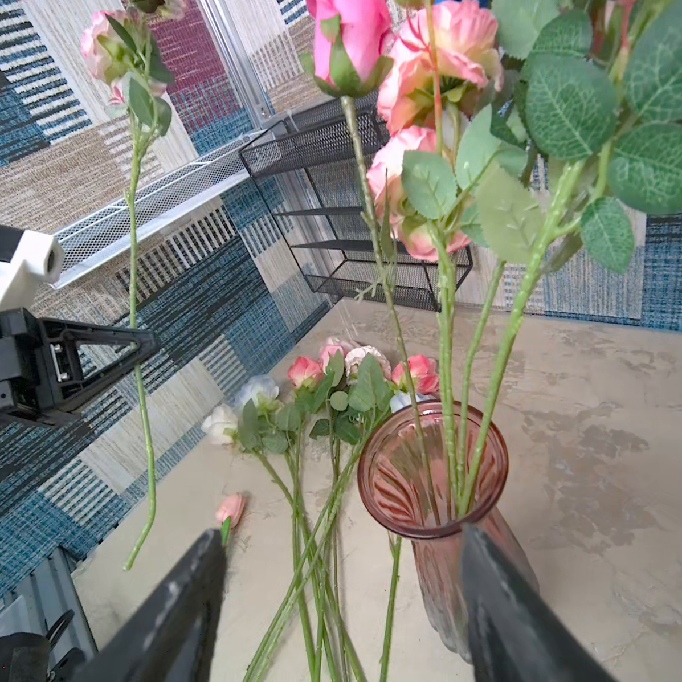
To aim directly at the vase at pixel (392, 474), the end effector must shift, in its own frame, down.
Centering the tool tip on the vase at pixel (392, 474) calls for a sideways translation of 39 mm to the right.
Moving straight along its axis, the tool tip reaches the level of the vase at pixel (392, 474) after 148 mm.
